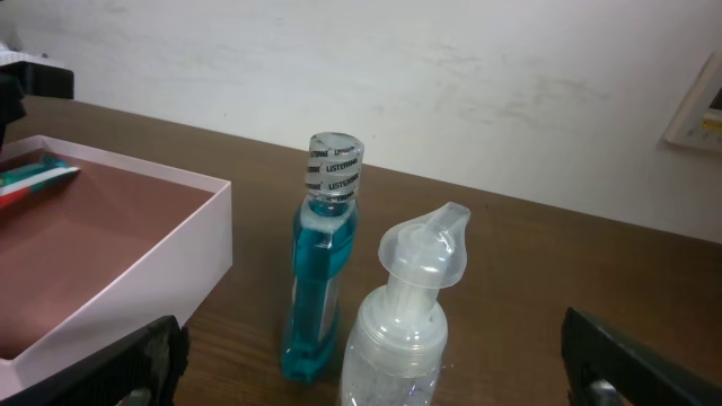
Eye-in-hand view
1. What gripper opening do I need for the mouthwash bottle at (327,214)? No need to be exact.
About 31mm across.
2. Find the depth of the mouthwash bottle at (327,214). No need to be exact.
I'd say 209mm.
